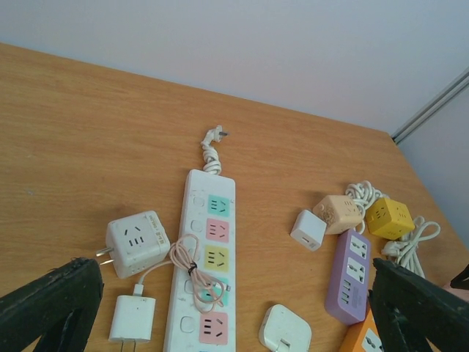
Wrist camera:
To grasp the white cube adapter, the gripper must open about 6.8 centimetres.
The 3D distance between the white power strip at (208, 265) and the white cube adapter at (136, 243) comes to 9.9 centimetres.
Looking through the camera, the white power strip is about 37.1 centimetres away.
